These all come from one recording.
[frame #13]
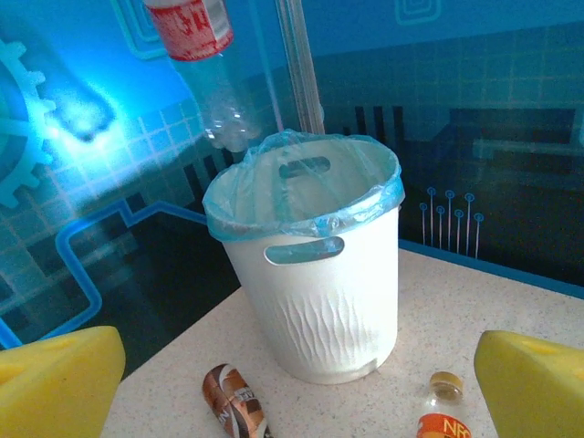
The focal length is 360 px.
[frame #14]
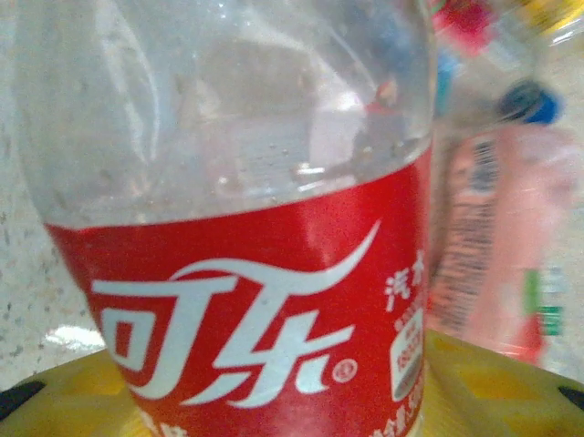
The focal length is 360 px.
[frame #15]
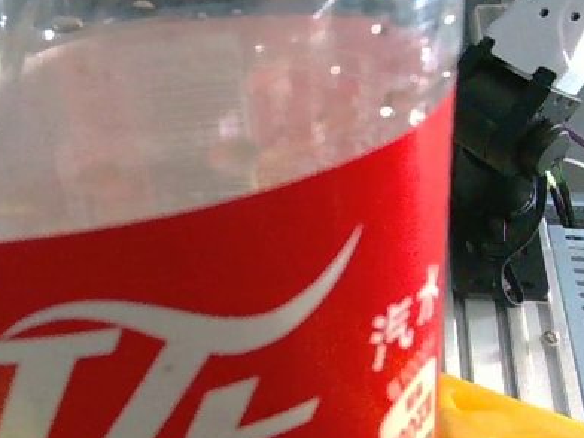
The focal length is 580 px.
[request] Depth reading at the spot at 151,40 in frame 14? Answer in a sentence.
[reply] Judging by eye, the spot at 151,40 in frame 14 is 0.136 meters from the camera.
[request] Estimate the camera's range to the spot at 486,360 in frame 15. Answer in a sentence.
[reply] Along the camera's viewing axis, the spot at 486,360 in frame 15 is 0.443 meters out.
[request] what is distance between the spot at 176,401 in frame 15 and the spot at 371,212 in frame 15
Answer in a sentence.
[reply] Between the spot at 176,401 in frame 15 and the spot at 371,212 in frame 15, the distance is 0.023 meters.
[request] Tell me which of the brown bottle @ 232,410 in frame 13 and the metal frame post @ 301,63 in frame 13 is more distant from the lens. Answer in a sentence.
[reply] Between the brown bottle @ 232,410 in frame 13 and the metal frame post @ 301,63 in frame 13, the more distant from the lens is the metal frame post.
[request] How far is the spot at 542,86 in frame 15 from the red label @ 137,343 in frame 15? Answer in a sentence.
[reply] The actual distance between the spot at 542,86 in frame 15 and the red label @ 137,343 in frame 15 is close to 0.394 meters.
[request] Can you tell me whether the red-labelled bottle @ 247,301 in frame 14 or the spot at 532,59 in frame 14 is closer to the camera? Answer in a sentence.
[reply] Of the spot at 532,59 in frame 14 and the red-labelled bottle @ 247,301 in frame 14, the one nearer the lens is the red-labelled bottle @ 247,301 in frame 14.
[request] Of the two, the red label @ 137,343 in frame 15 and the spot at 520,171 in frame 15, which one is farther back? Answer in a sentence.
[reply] Given the red label @ 137,343 in frame 15 and the spot at 520,171 in frame 15, the farther one from the lens is the spot at 520,171 in frame 15.
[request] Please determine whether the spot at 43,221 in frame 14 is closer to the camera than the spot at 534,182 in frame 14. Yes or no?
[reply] Yes.
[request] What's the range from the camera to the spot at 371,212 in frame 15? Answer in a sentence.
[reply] The z-distance from the camera to the spot at 371,212 in frame 15 is 0.049 meters.
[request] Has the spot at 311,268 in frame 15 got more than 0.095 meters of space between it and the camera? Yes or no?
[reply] No.
